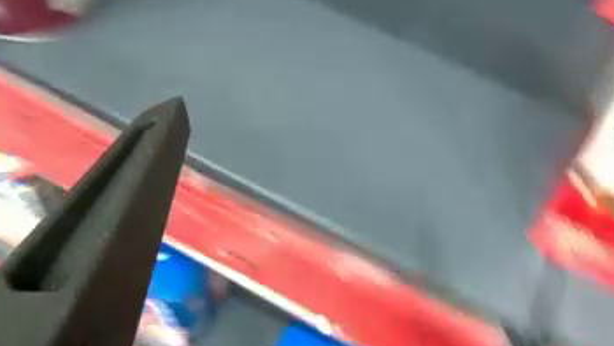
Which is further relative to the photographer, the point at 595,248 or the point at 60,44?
the point at 60,44

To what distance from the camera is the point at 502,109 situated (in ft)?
1.037

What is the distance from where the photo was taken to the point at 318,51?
0.334 metres

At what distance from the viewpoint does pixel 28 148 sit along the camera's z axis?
314 millimetres

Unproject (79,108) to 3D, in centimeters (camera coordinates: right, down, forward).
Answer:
(-11.3, -3.3, 30.0)

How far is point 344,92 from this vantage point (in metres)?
0.317

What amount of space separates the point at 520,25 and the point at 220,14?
0.632ft

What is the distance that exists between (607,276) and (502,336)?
5.9 cm

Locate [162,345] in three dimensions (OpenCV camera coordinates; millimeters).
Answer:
(-148, 179, 627)

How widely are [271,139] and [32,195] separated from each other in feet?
1.167

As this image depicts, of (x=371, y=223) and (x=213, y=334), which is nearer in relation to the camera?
(x=371, y=223)

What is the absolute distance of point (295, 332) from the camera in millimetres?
533

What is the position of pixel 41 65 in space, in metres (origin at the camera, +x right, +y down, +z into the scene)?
(-0.141, -0.058, 0.318)

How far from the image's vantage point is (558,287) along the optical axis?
255mm

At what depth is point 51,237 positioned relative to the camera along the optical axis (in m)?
0.088

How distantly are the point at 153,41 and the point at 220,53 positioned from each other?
0.039 meters

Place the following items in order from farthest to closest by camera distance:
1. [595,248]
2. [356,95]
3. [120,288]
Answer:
1. [356,95]
2. [595,248]
3. [120,288]

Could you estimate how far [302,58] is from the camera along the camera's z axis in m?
0.330

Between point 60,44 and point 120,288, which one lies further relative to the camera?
point 60,44

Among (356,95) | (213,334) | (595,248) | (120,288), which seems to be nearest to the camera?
(120,288)

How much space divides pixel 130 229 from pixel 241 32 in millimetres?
261

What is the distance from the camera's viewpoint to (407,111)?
31.2 centimetres

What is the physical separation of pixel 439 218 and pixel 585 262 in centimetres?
6.9
